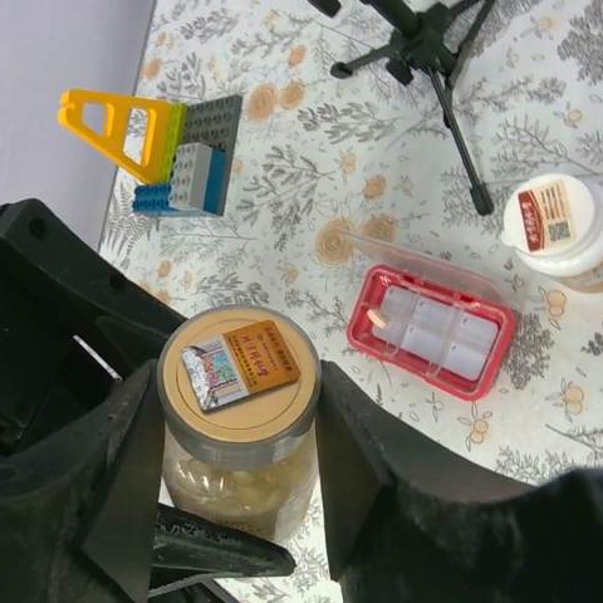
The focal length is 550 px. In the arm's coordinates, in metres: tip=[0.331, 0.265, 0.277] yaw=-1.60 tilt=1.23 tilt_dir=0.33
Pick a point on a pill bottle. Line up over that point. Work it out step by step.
Pill bottle: at (573, 235)
Where the gripper would land: (240, 374)
Error right in the picture ≈ 0.048 m
Error up in the picture ≈ 0.068 m
Picture right, in the arm's axes = (cos(yaw), sin(yaw)) = (cos(-1.60), sin(-1.60)) = (-0.029, -1.000)
Picture up, in the arm's axes = (-sin(yaw), cos(yaw)) = (1.000, -0.029)
Move = error right * picture right + error up * picture up = 0.048 * (-0.029, -1.000) + 0.068 * (1.000, -0.029) = (0.067, -0.050) m
New position = tip + move = (0.331, 0.265) + (0.067, -0.050) = (0.398, 0.215) m
Distance to move = sqrt(0.067^2 + (-0.050)^2) = 0.084 m
Lined up already (within 0.02 m)? 0.084 >= 0.02, so no
